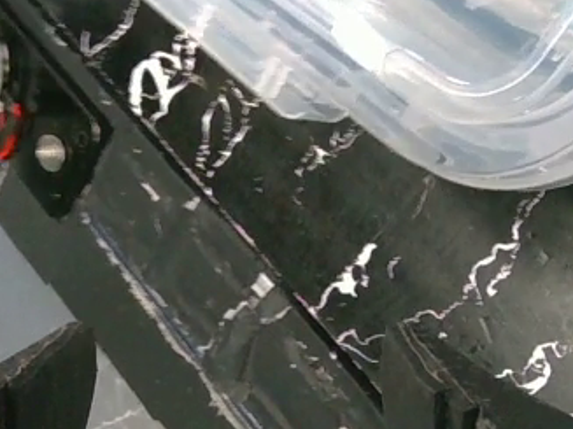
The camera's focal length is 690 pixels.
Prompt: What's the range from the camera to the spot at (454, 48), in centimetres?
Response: 11.9 cm

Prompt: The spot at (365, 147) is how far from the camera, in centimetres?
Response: 27.3 cm

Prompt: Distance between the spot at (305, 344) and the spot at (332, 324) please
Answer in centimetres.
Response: 1.9 cm

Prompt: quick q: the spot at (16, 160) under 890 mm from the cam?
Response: yep

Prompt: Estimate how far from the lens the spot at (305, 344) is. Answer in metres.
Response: 0.304 m

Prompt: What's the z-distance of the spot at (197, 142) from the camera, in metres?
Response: 0.321 m

